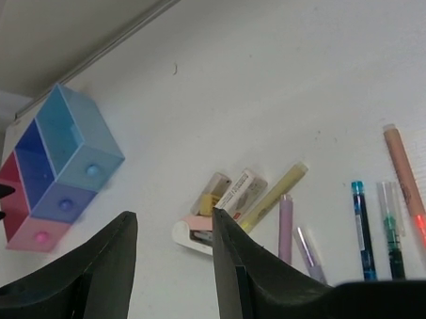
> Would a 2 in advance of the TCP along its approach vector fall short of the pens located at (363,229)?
Yes
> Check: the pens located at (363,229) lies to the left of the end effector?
No
